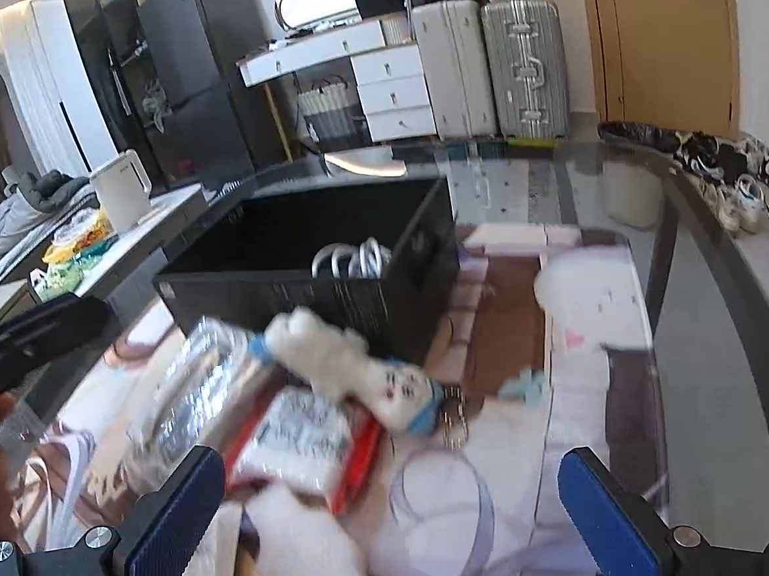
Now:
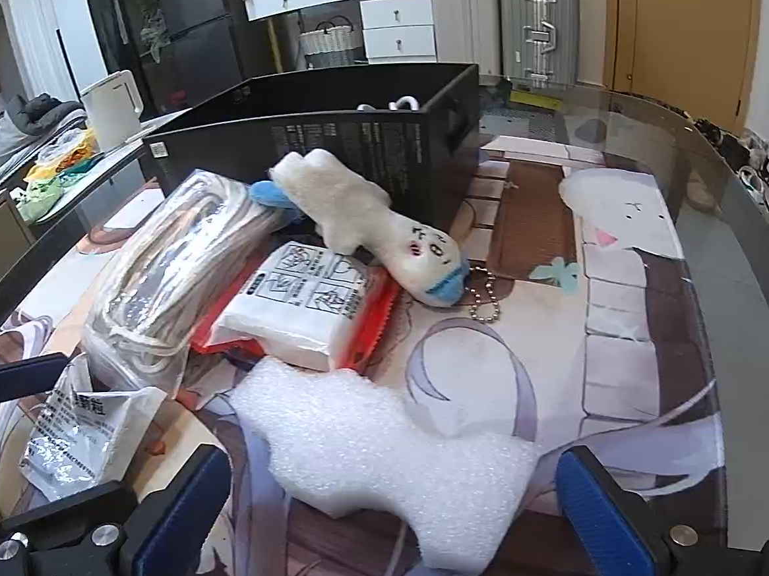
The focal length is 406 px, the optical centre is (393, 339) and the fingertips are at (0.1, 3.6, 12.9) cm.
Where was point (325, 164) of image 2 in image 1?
[307, 331]
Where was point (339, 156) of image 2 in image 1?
[320, 312]
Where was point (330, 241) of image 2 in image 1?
[318, 395]
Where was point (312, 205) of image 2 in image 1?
[299, 367]
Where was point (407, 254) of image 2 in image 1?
[383, 399]
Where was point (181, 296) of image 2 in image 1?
[205, 437]
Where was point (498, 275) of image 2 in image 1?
[470, 395]
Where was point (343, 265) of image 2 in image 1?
[332, 411]
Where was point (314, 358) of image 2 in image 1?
[314, 494]
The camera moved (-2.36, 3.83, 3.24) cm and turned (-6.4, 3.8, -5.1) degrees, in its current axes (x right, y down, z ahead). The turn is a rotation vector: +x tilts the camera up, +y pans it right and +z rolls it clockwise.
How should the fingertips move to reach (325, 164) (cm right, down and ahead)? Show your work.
Match in image 1: (307, 331)
Lens distortion: too large to triangulate
Estimated depth ≈ 14.1 cm
Right of the camera ≈ -2.6 cm
Down from the camera ≈ -6.6 cm
From the fingertips = (right, down, depth) - fingertips = (-2.6, -6.6, 14.1) - (0.1, 3.6, 12.9) = (-2.7, -10.2, 1.2) cm
Between the fingers? no
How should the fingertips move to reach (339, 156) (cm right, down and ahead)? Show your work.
Match in image 1: (320, 312)
Lens distortion: too large to triangulate
Estimated depth ≈ 16.0 cm
Right of the camera ≈ -2.3 cm
Down from the camera ≈ -7.8 cm
From the fingertips = (right, down, depth) - fingertips = (-2.3, -7.8, 16.0) - (0.1, 3.6, 12.9) = (-2.4, -11.4, 3.1) cm
Between the fingers? no
